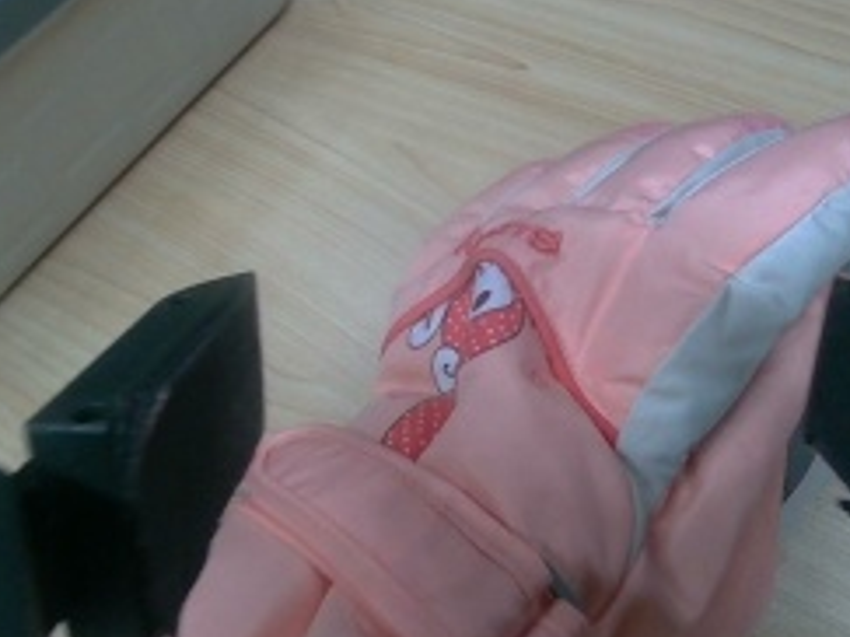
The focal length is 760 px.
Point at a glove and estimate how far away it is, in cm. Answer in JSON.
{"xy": [494, 547], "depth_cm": 11.3}
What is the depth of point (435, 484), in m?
0.12
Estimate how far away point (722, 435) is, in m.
0.13
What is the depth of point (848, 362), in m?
0.09
